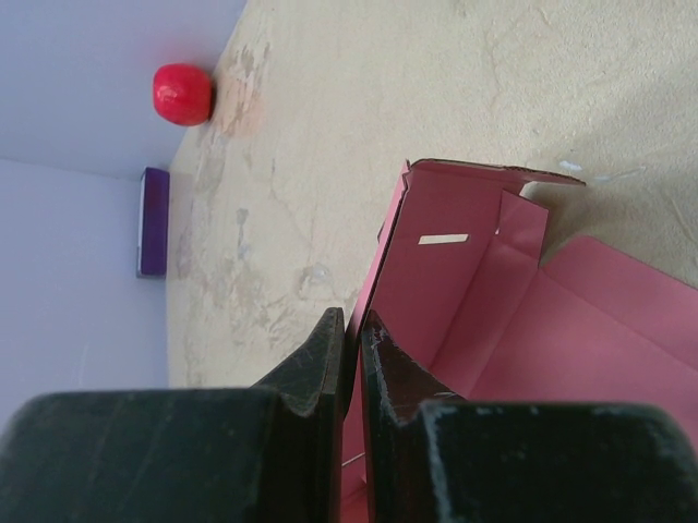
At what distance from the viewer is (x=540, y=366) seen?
6.83 inches

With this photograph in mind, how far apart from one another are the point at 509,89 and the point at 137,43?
0.513m

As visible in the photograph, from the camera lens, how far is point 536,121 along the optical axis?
0.181m

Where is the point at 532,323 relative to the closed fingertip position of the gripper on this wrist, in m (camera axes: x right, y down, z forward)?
(0.074, 0.005, 0.027)

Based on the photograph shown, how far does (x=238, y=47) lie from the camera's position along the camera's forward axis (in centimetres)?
49.9

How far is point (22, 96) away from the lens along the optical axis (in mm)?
574

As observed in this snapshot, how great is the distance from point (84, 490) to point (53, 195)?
0.845 meters

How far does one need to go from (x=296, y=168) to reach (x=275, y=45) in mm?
144

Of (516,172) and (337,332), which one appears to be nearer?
(337,332)

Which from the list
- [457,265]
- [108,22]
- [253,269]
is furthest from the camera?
[108,22]

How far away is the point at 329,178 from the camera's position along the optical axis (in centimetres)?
31.4

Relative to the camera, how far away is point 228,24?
1.681ft

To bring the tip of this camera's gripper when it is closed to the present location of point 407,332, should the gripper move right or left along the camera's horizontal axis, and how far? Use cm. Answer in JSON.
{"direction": "right", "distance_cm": 2.2}

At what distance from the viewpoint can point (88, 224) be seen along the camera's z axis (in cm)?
72.2

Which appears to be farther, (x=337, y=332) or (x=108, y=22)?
(x=108, y=22)

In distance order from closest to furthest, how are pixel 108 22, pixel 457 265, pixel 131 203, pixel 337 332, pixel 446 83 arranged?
pixel 337 332 → pixel 457 265 → pixel 446 83 → pixel 108 22 → pixel 131 203

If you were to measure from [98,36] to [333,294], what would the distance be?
46.6 cm

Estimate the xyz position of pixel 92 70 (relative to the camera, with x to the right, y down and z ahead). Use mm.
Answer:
(-345, -257, 550)

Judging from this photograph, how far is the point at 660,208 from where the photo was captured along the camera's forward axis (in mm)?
142

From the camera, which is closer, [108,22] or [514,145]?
[514,145]

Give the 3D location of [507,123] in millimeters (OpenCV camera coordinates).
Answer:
(68, -65, 192)

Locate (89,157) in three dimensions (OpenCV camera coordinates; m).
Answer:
(-0.448, -0.185, 0.710)

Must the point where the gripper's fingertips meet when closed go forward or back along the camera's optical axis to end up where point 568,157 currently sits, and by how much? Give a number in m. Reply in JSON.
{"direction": "forward", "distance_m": 0.019}

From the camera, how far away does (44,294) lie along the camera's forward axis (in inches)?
25.85

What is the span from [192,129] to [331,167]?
42.7 cm

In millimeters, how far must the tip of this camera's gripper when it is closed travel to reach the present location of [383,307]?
12
